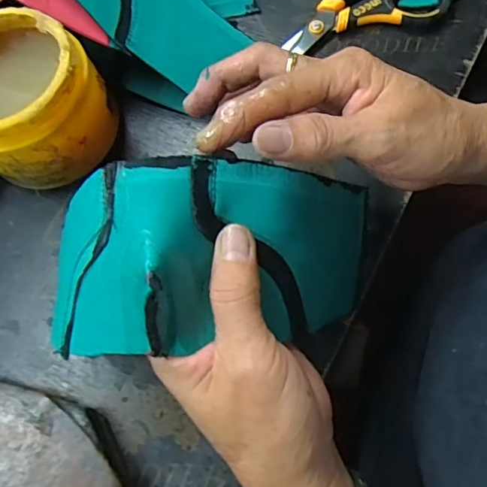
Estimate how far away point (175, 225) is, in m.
0.212
